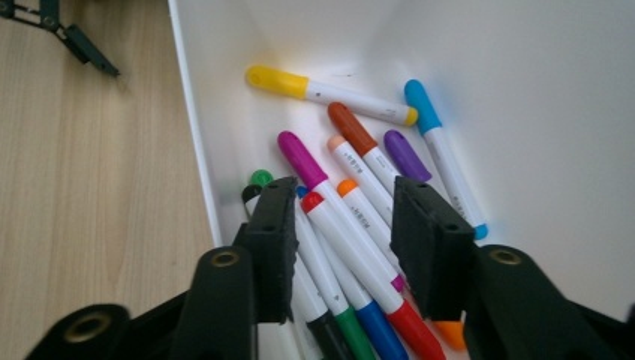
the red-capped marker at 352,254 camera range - 21 cm
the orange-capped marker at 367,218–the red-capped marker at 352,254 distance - 3 cm
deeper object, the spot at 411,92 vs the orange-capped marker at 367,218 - The spot at 411,92
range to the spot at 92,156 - 23 cm
